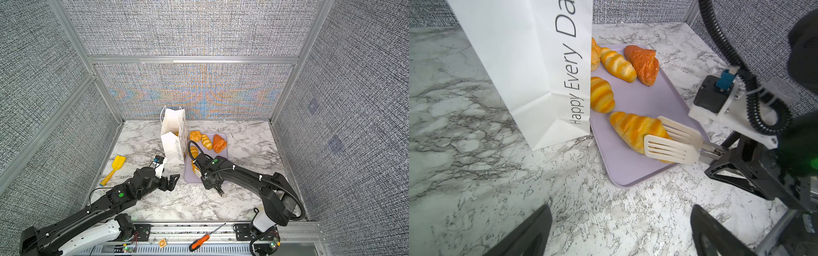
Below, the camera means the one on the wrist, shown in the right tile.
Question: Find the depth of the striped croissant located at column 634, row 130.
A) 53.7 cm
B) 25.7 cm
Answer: B

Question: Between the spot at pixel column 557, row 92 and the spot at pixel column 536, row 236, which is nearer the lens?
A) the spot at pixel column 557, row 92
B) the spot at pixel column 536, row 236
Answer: B

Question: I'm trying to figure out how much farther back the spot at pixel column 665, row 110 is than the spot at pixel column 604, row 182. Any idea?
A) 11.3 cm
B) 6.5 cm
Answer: A

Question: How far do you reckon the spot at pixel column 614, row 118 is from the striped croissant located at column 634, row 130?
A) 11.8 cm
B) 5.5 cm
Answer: B

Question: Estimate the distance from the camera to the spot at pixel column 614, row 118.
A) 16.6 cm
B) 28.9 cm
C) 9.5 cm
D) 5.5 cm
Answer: B

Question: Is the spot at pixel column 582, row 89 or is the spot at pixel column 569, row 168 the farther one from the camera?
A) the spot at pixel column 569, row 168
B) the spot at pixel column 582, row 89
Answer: A

